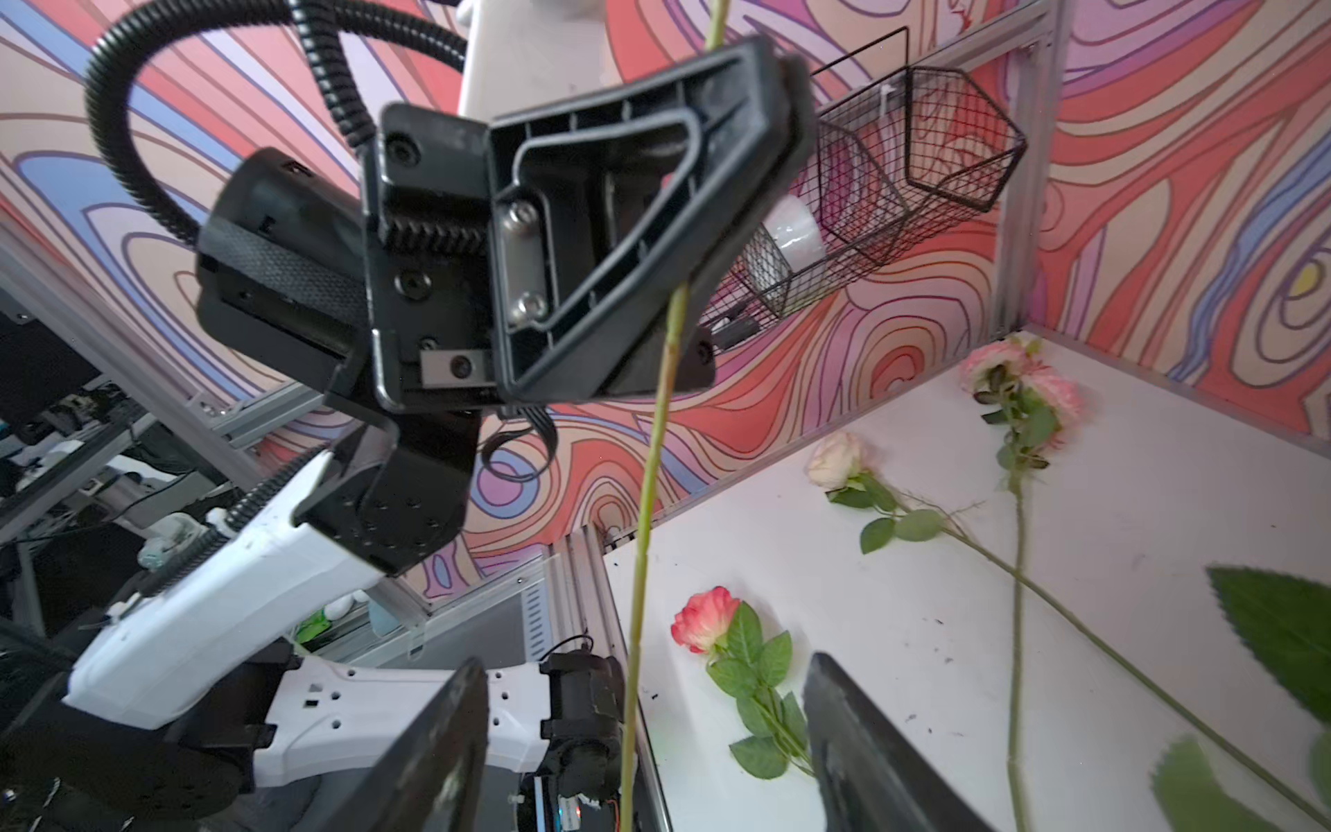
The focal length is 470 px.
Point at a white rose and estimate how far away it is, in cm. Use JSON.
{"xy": [834, 463], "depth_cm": 58.3}
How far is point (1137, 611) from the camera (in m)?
0.415
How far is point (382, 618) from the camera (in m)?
0.685
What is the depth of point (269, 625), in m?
0.247
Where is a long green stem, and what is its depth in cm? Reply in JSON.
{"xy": [1180, 708], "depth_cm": 36.4}
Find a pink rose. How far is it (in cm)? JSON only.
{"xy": [699, 625], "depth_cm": 49.8}
